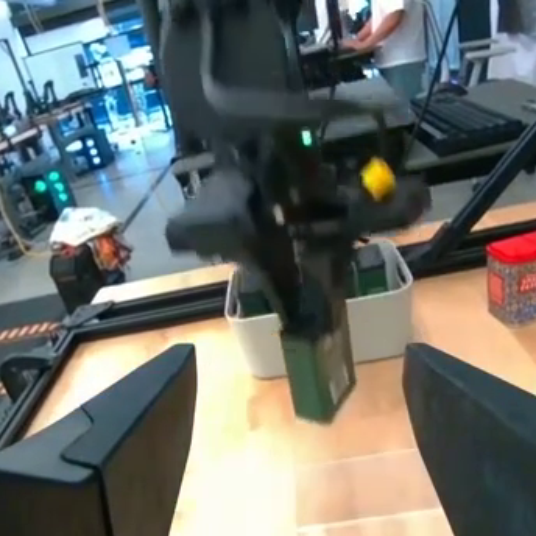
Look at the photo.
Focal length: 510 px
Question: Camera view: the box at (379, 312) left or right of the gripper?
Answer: right

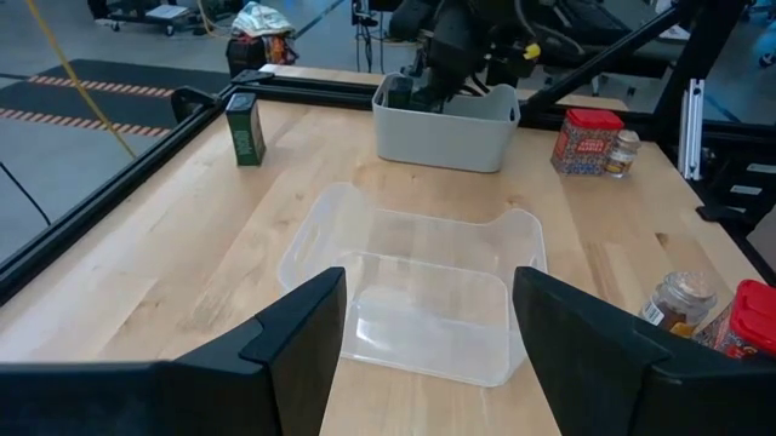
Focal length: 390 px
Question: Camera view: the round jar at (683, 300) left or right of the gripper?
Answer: right

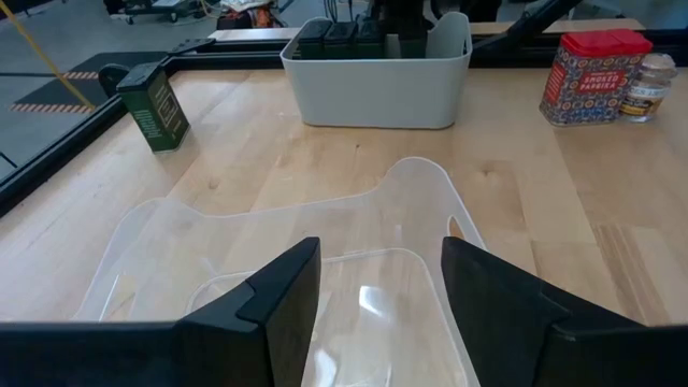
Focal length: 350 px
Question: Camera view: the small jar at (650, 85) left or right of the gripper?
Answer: right

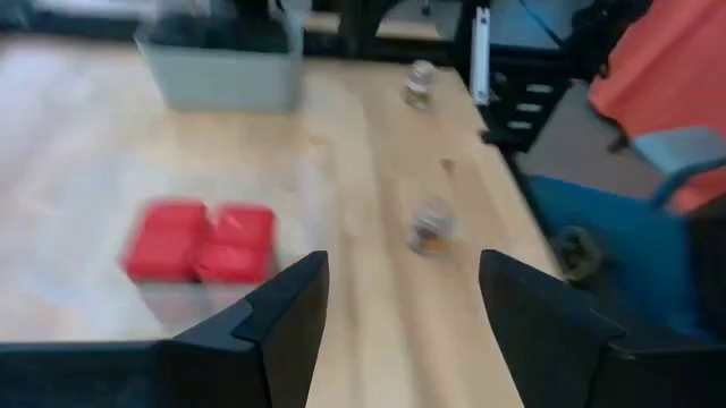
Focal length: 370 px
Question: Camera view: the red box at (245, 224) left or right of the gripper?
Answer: left

